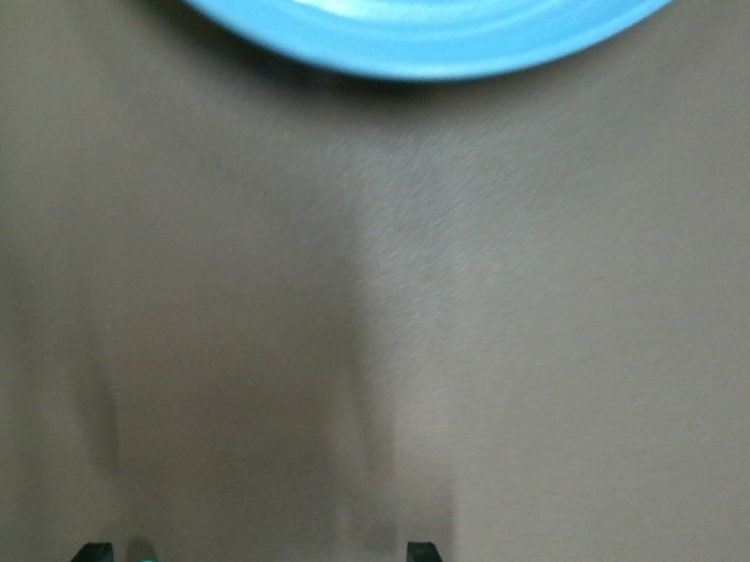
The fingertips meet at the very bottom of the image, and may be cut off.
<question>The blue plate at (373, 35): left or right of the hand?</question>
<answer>right</answer>
